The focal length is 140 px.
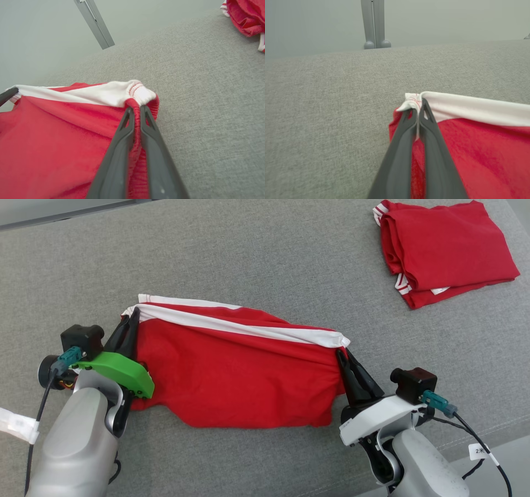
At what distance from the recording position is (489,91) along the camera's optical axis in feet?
0.544

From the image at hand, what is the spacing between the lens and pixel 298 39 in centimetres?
45.8

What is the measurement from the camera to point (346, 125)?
5.11 inches

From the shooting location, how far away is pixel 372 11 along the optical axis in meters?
0.454

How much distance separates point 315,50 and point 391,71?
43.7cm

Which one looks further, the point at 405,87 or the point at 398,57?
the point at 398,57

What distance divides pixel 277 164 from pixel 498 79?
0.267 metres

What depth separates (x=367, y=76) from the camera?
0.596ft

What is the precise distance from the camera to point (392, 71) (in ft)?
0.624

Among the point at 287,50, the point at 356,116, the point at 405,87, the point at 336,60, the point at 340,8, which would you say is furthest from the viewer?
the point at 287,50

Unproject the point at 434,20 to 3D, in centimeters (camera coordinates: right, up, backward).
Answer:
(14.9, 32.3, -52.2)

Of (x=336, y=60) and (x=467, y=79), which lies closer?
(x=467, y=79)

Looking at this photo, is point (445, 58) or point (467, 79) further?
point (445, 58)

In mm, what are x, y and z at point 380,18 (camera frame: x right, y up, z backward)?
(-60, 288, -476)

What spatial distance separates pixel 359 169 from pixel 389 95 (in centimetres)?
8.0

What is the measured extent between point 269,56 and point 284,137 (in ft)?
1.682

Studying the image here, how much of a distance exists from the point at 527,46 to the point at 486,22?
1.238 feet

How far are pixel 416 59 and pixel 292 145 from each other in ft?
0.610

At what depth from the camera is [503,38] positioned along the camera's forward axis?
2.262ft

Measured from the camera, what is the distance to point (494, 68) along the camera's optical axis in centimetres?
20.9

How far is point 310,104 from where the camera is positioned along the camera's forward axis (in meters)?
0.146

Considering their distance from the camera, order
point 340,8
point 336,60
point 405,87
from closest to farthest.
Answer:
point 405,87, point 336,60, point 340,8

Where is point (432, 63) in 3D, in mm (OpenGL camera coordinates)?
(57, 59, -212)
